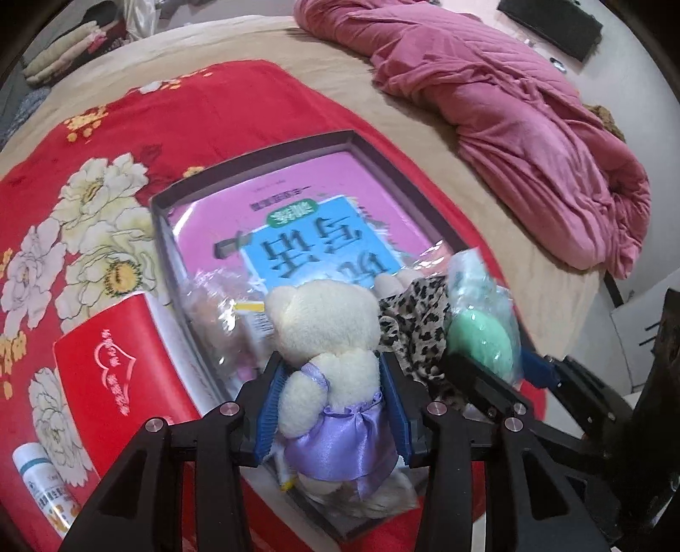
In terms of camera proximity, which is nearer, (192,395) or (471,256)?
(192,395)

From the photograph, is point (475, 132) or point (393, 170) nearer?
point (393, 170)

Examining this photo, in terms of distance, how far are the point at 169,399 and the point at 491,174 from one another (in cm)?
43.1

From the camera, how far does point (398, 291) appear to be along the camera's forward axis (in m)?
0.162

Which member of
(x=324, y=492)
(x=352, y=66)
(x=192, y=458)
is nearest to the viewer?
(x=192, y=458)

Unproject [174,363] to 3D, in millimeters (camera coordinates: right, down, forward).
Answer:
(-72, 32, 98)

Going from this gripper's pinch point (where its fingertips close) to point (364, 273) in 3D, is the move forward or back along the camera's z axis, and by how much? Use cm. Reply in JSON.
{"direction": "forward", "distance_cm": 8.8}

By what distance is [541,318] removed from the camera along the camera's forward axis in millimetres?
257

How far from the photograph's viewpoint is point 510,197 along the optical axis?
0.991 ft

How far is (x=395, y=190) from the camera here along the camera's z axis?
25.8cm

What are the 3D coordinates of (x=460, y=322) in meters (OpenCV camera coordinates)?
(0.065, 0.017, 0.126)

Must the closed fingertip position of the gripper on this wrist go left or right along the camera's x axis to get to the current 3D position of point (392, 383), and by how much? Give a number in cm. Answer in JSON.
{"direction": "right", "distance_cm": 2.2}

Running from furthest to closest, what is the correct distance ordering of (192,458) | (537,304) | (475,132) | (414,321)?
(475,132)
(537,304)
(414,321)
(192,458)

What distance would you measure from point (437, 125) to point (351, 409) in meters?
0.500

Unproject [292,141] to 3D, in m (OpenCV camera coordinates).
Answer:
(-0.044, -0.151, 0.233)

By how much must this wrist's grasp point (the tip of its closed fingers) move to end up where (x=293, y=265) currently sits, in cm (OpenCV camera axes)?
(-3.3, -5.5, 8.0)

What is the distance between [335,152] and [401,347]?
0.235m

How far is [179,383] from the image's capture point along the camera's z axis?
0.308 feet

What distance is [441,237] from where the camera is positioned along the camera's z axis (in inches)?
9.36

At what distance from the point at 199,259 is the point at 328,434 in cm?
17.3

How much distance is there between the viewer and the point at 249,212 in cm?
22.1

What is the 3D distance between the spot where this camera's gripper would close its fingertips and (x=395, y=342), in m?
0.032

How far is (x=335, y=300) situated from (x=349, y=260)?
0.115m

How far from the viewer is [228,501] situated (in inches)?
1.63

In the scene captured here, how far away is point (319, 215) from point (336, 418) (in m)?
0.186

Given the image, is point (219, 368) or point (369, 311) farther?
point (219, 368)

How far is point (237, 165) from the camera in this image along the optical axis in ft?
0.716
